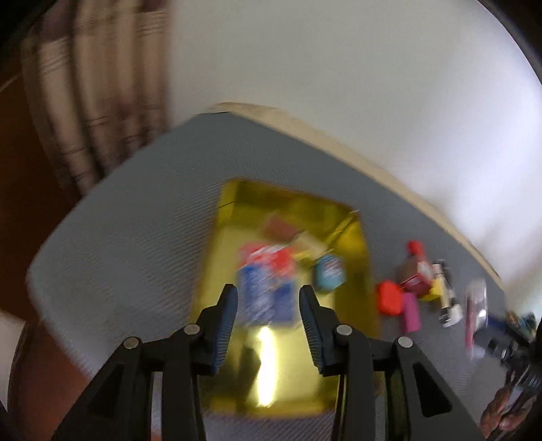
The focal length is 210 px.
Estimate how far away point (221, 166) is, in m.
0.320
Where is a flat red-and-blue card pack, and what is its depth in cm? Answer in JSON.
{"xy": [267, 281], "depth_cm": 19.4}
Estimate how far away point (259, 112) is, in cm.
44.0
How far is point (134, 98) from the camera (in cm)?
42.7
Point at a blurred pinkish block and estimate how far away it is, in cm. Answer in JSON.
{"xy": [279, 227], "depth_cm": 25.7}
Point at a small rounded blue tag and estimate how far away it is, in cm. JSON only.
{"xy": [329, 276], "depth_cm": 23.0}
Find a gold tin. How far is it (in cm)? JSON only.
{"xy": [358, 244], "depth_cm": 23.8}
